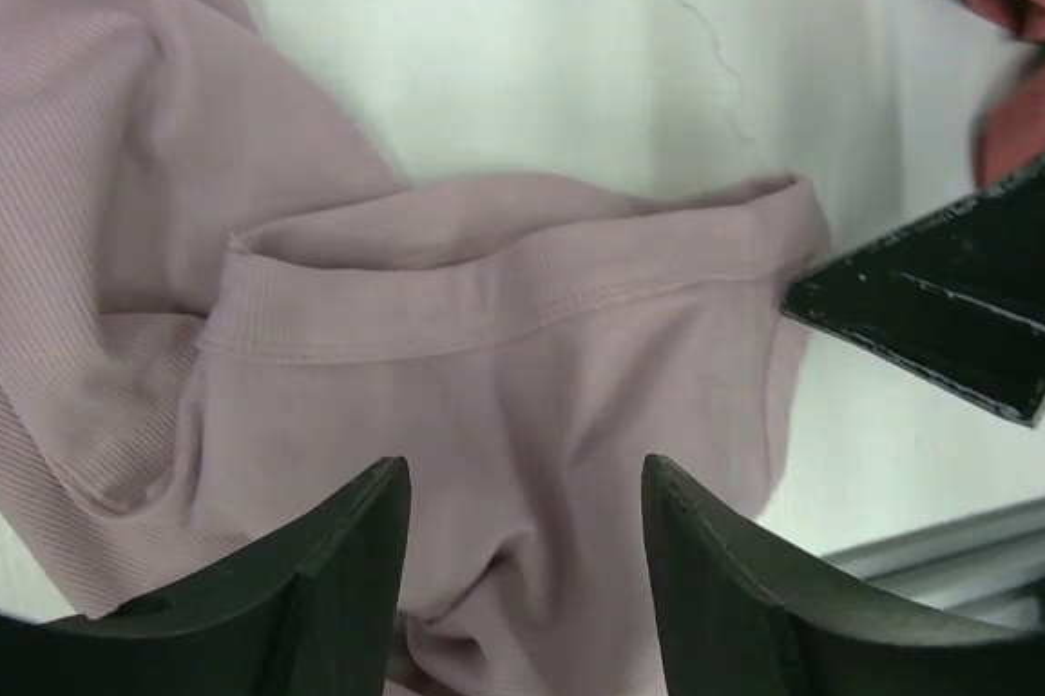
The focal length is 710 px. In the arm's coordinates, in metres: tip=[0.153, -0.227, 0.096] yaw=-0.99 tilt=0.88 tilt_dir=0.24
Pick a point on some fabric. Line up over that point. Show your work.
Fabric: pixel (201, 310)
Spot straight below the gripper: (445, 440)
Error right in the image ≈ -0.066 m
Error up in the image ≈ 0.038 m
Image right, in the arm's axes = (cos(yaw), sin(yaw)) = (cos(-0.99), sin(-0.99)) = (0.549, -0.836)
Image up, in the arm's axes = (-sin(yaw), cos(yaw)) = (0.836, 0.549)
Move = error right · image right + error up · image up = -0.066 · (0.549, -0.836) + 0.038 · (0.836, 0.549) = (-0.004, 0.076) m
New position = tip + move = (0.153, -0.227) + (-0.004, 0.076) = (0.149, -0.151) m
Length of the move = √((-0.004)² + 0.076²) = 0.076 m
Lined up to begin with (within 0.02 m)? 0.076 ≥ 0.02, so no
